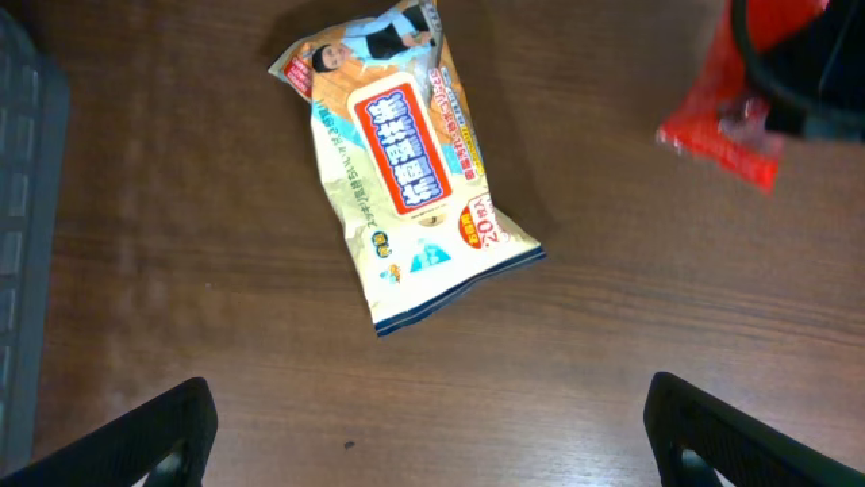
(1) What forward advance puts the fingertips level with the yellow wet-wipe pack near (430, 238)?
[a] 36 centimetres [b] 22 centimetres
Solution: b
